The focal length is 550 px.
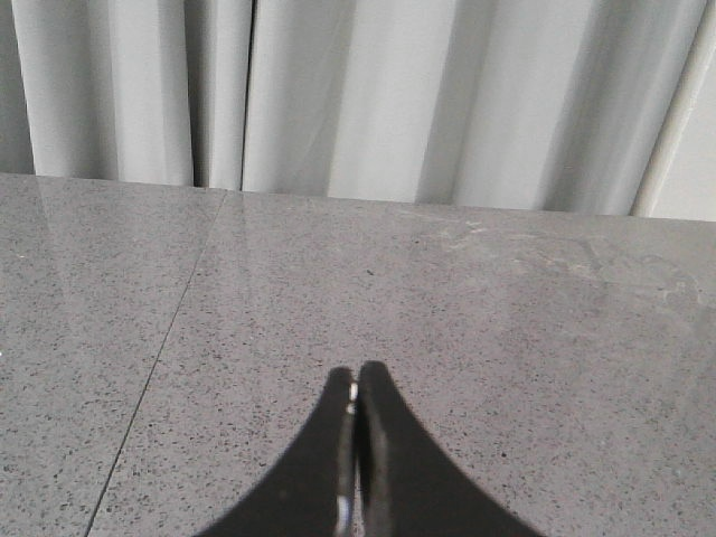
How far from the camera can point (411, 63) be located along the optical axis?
65.0cm

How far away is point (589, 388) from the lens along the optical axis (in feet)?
1.38

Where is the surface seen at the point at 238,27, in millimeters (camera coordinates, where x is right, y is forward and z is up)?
(-125, 596, 245)

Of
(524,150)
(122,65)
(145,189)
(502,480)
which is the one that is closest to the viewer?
(502,480)

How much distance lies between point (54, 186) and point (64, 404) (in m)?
0.38

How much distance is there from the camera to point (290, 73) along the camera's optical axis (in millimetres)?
637

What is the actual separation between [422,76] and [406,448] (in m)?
0.62

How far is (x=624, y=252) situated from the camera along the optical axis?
25.38 inches

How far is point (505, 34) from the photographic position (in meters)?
0.67

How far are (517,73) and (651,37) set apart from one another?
16.0 cm

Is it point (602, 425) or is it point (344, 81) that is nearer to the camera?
point (602, 425)

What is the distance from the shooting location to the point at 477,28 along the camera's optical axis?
2.156ft

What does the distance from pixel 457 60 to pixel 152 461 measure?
539mm

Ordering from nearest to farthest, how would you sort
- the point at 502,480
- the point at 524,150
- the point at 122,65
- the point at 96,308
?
the point at 502,480 → the point at 96,308 → the point at 122,65 → the point at 524,150

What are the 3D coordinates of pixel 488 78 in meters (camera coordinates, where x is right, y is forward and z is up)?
(0.169, 0.698, 0.223)

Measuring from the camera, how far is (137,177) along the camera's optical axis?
2.253ft

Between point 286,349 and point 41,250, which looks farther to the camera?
point 41,250

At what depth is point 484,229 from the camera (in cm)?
66.1

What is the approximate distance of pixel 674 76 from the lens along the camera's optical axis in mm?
665

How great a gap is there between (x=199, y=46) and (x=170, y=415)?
44.2 cm

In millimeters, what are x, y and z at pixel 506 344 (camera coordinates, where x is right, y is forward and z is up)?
(126, 460, -74)

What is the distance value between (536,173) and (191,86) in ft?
1.46

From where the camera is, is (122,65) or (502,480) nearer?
(502,480)
